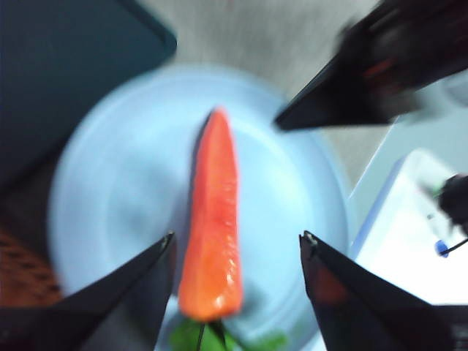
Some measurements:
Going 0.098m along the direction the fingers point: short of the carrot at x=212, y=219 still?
No
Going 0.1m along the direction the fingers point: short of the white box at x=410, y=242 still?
Yes
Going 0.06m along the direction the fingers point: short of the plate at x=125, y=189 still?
Yes
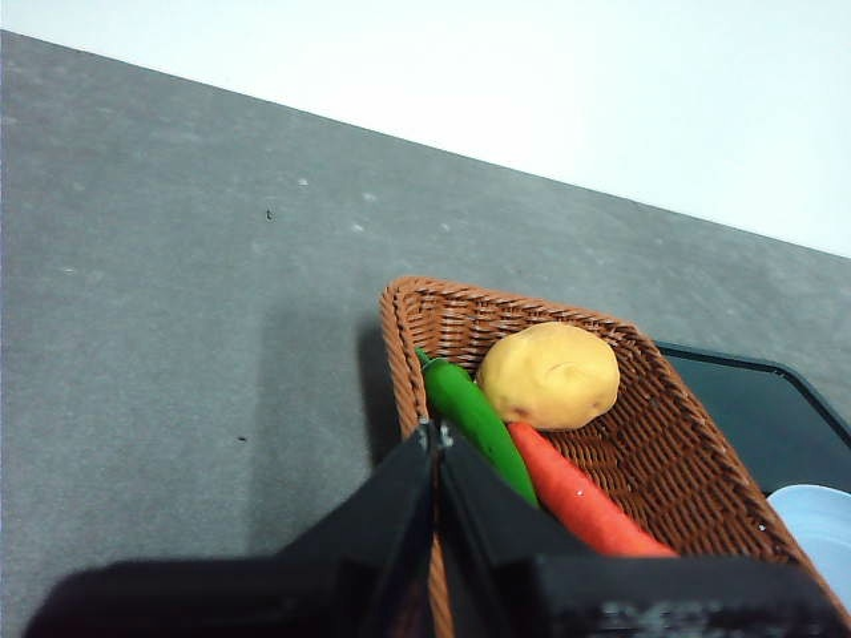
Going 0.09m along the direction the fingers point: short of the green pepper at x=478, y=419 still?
Yes
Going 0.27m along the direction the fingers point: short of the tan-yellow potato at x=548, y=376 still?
No
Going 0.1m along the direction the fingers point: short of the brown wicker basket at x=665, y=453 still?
Yes
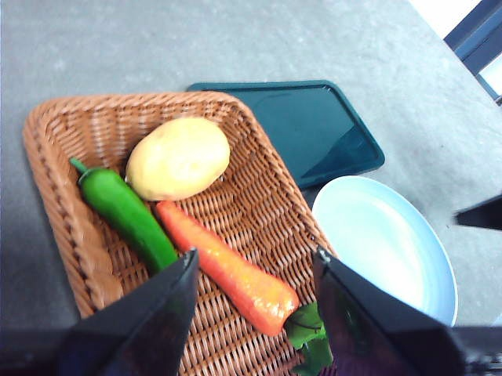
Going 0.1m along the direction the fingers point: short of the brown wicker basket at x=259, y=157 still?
Yes
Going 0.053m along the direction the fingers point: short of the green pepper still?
Yes
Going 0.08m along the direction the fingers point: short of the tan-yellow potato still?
Yes
